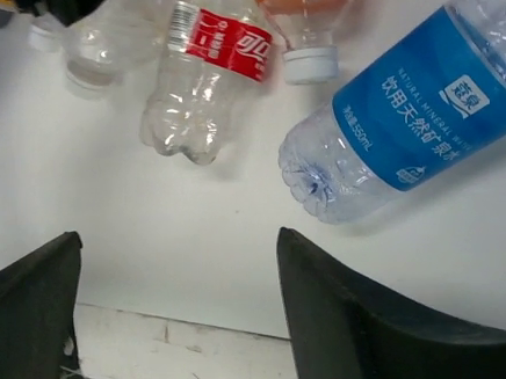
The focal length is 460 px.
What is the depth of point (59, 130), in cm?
51.5
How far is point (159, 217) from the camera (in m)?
0.414
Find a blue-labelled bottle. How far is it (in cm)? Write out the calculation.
Location: (424, 110)
Edges: (411, 32), (499, 139)
Apparent span = sqrt((499 - 411)^2 + (139 - 32)^2) = 139 px
Actual span ≈ 5.9 cm
Distance from the camera = focal length * actual span / apparent span = 460 * 5.9 / 139 = 19.5 cm
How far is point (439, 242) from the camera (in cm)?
25.3
